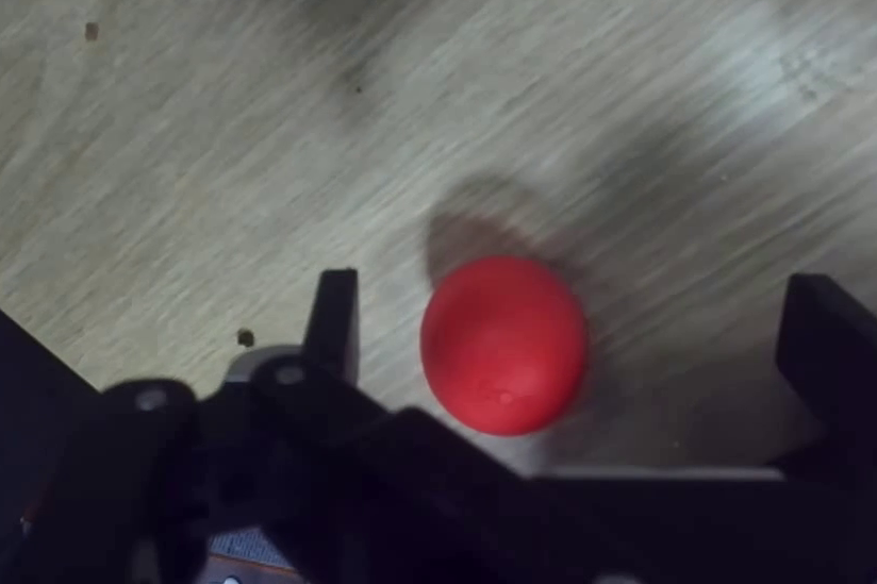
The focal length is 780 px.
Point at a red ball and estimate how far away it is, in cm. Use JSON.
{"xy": [503, 345], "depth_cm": 16.8}
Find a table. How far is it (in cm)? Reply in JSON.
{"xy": [175, 138], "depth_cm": 19.4}
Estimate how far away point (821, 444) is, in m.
0.21
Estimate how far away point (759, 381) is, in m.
0.21
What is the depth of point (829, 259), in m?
0.19
